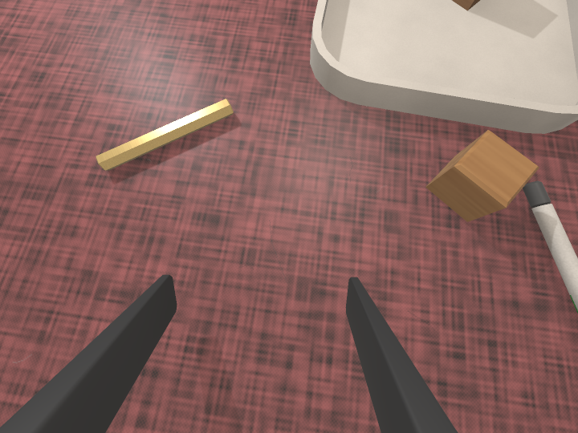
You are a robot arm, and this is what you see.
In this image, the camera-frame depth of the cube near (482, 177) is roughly 10.5 cm.
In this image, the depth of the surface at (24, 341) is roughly 11.0 cm.
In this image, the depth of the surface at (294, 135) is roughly 13.9 cm.
